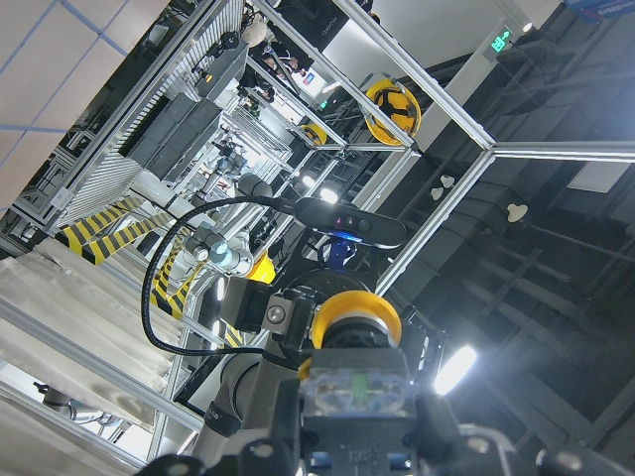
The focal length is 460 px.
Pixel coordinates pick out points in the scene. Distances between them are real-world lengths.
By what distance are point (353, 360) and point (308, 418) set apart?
28 mm

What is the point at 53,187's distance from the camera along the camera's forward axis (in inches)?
69.96

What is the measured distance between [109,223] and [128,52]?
1.372 meters

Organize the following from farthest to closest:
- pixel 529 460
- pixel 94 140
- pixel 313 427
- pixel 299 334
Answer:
1. pixel 94 140
2. pixel 299 334
3. pixel 313 427
4. pixel 529 460

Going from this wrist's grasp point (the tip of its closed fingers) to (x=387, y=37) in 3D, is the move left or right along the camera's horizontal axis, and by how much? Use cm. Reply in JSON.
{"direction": "right", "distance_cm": 16.0}

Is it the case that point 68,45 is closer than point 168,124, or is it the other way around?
point 68,45

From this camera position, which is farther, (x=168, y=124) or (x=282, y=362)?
(x=168, y=124)

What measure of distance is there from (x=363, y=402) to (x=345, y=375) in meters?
0.013

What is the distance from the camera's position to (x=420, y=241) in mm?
1371

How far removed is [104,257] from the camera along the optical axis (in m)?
2.023

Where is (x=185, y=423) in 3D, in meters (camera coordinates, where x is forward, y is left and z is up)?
(1.250, 0.367, -0.501)

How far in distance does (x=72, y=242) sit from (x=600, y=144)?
182.7cm

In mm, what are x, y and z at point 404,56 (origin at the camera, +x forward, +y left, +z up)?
(1191, -218, 476)

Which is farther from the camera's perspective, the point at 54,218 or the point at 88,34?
the point at 54,218

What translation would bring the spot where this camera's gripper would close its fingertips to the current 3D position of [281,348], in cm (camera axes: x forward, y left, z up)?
(21.8, 4.4, -3.2)

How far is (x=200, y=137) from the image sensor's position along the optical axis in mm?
1931

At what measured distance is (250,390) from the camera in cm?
47.4

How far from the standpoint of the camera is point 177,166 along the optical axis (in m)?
1.962

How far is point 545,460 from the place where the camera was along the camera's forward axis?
0.101 m

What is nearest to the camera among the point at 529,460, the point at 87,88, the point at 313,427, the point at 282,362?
the point at 529,460

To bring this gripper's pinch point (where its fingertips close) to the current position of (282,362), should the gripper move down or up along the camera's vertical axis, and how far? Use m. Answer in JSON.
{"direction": "down", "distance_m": 0.056}

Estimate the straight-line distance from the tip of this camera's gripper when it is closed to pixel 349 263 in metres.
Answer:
0.191

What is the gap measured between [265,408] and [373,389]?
0.954ft

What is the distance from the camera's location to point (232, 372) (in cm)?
53.6

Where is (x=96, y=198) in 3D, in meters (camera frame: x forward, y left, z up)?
(2.199, 1.068, 0.196)

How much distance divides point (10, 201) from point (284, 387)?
1.245m

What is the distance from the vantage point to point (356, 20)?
3.850 ft
